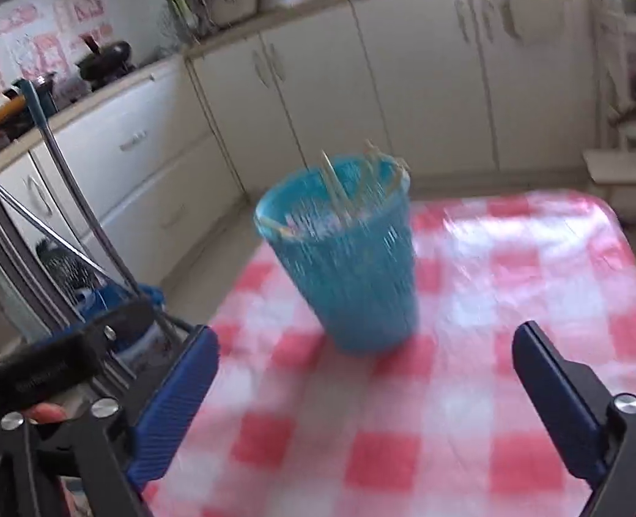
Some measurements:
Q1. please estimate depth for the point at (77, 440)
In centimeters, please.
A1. roughly 6.5 centimeters

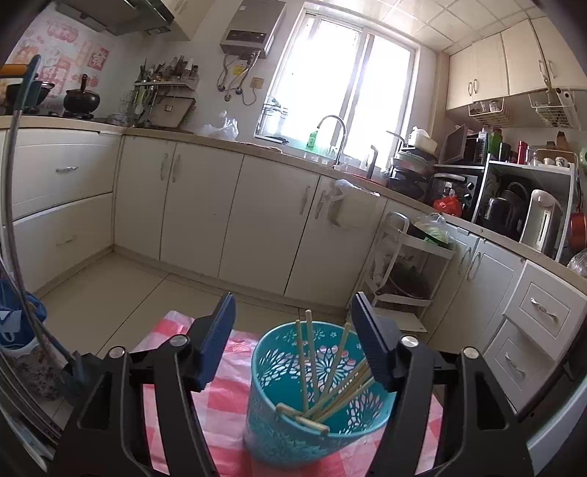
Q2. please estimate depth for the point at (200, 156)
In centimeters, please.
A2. roughly 98.8 centimeters

